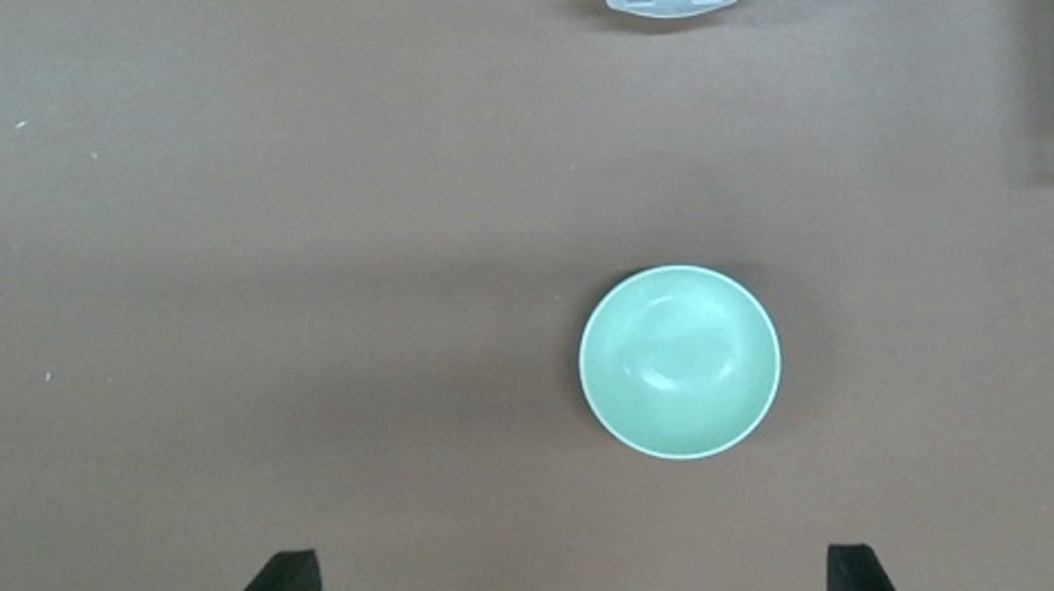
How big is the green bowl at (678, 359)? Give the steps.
Actual size ≈ 13.8 cm
Edge pixels: (581, 363), (780, 363)
Size in pixels = 780 − 581 = 199 px
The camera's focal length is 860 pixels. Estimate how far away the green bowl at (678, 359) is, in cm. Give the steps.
Depth = focal length × actual size ÷ size in pixels = 860 × 13.8 ÷ 199 = 59.6 cm
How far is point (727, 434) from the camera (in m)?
0.600
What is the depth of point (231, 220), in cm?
63.1
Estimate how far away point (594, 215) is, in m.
0.618
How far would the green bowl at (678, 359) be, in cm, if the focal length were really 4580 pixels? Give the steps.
Depth = focal length × actual size ÷ size in pixels = 4580 × 13.8 ÷ 199 = 317.6 cm
